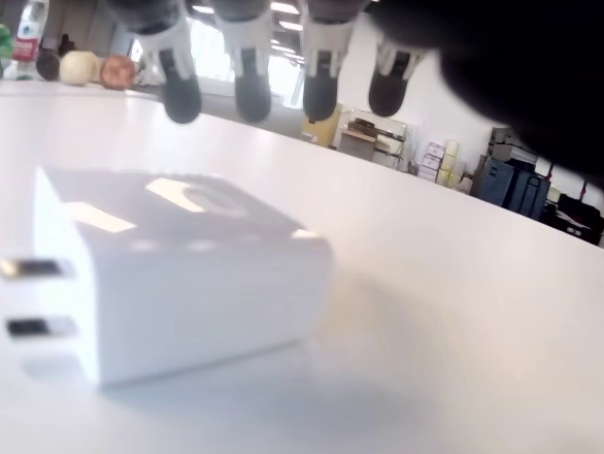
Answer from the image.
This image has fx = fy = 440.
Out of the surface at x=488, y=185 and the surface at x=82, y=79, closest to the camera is the surface at x=82, y=79.
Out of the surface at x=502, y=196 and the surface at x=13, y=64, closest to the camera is the surface at x=13, y=64.
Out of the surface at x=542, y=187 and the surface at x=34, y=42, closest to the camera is the surface at x=34, y=42.
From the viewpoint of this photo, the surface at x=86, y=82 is 674 mm away.
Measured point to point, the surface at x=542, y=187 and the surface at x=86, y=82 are 4794 mm apart.
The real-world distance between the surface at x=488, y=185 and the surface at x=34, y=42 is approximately 4806 mm.
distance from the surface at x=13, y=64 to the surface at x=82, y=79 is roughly 190 mm
